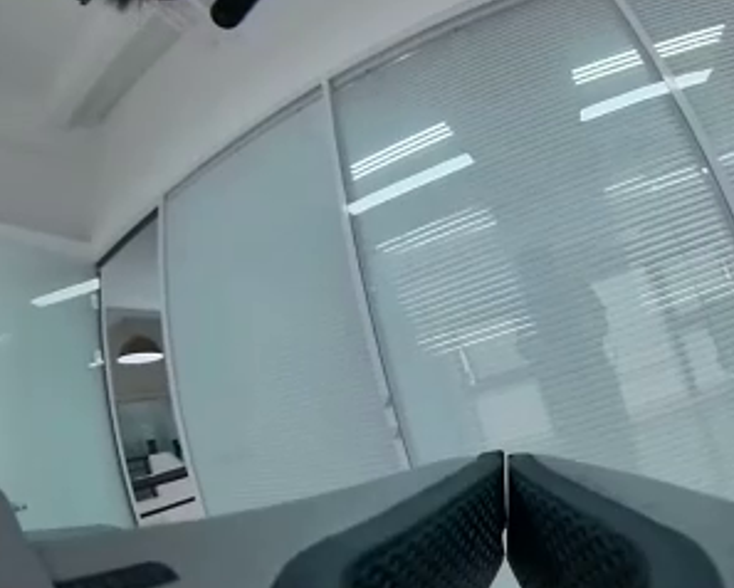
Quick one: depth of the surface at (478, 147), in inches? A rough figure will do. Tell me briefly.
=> The distance between the lens and the surface at (478, 147) is 39 in.
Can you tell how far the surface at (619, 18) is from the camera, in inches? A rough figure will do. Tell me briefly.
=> From where the picture was taken, the surface at (619, 18) is about 31 in away.
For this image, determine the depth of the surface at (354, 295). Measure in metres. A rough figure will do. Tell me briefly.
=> In camera coordinates, the surface at (354, 295) has a depth of 1.16 m.
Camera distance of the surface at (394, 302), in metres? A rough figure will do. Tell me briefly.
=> From the viewpoint of this photo, the surface at (394, 302) is 1.09 m away.
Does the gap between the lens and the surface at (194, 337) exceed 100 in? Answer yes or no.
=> no
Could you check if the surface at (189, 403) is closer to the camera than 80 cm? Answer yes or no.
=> no
